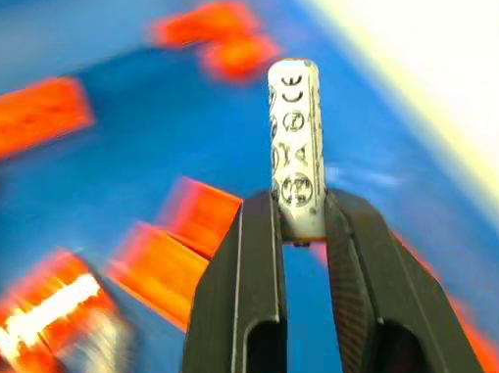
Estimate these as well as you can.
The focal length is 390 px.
Operator: What does the white battery located at (294, 151) measure across?
Robot: I'd put it at 13 millimetres.
Operator: Determine the length of the white battery located at (294, 151).
Robot: About 49 millimetres, I think.
